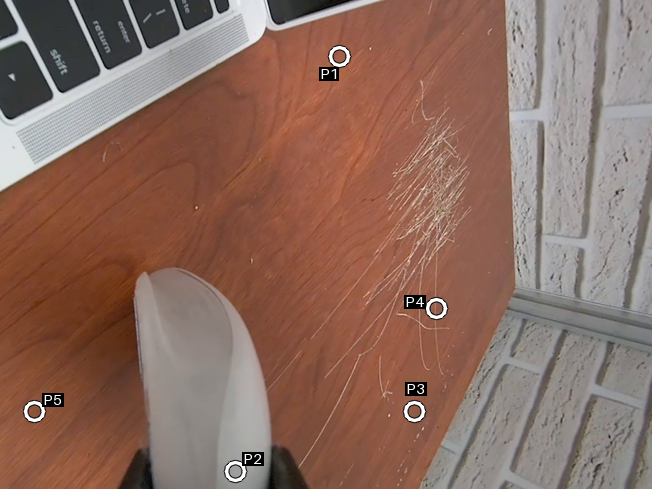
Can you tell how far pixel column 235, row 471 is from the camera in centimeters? 7.3
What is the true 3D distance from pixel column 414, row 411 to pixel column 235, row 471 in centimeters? 40.9
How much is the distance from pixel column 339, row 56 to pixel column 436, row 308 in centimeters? 27.8
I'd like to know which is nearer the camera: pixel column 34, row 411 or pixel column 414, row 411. pixel column 34, row 411
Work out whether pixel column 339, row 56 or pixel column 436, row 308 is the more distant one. pixel column 436, row 308
